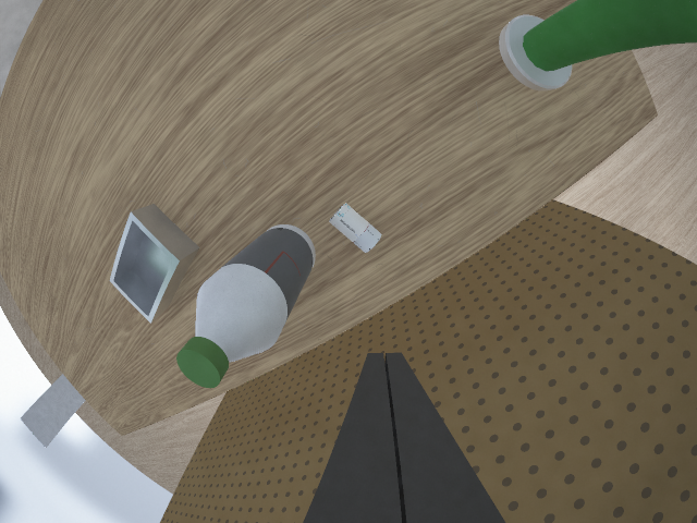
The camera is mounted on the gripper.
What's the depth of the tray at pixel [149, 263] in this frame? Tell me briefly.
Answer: Looks like 0.339 m.
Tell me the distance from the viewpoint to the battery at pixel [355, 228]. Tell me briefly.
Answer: Depth: 0.275 m.
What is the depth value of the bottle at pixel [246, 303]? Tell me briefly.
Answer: About 0.173 m.
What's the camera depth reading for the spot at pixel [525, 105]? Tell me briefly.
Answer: The spot at pixel [525, 105] sits about 0.232 m away.
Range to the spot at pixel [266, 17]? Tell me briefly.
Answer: It's about 0.218 m away.
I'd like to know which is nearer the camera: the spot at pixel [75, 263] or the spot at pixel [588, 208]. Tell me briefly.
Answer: The spot at pixel [75, 263] is in front.
